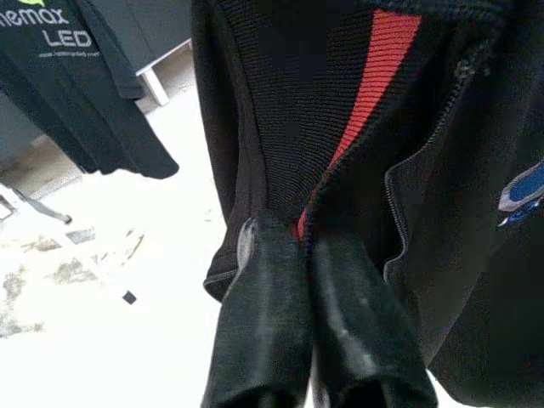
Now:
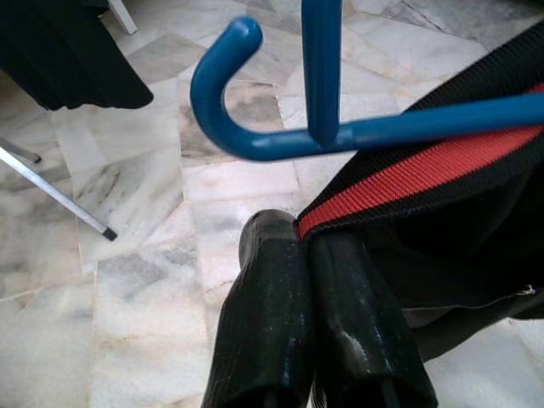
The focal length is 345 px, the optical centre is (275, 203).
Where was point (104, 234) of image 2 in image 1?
[124, 297]
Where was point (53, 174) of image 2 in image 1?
[81, 235]
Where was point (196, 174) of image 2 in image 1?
[216, 239]
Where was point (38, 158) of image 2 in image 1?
[69, 219]
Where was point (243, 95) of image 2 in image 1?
hidden
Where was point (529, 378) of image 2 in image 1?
out of view
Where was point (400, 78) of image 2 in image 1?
hidden
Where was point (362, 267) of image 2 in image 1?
on the gripper
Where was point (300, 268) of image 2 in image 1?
on the gripper
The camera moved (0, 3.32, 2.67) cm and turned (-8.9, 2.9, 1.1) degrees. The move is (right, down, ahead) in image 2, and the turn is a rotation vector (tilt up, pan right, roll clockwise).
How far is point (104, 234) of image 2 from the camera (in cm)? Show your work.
Match in image 1: (124, 297)
Lens distortion: small
With the camera's turn undone = (124, 297) rotated by (8.9, -2.9, -1.1) degrees = (109, 246)
Disparity in y = 246 − 234 = 12 px
Pixels from centre = 246 − 203 = 43 px
Depth = (focal length × move down − pixels from centre × move ahead) ÷ disparity = (345 × 3.32 − 43 × 2.67) ÷ 12 = (1145.4 − 114.81) ÷ 12 = 1030.59 ÷ 12 = 85.9 cm
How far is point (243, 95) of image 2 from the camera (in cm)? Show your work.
Match in image 1: hidden, so can't triangulate
Depth by eye ≈ 106.5 cm
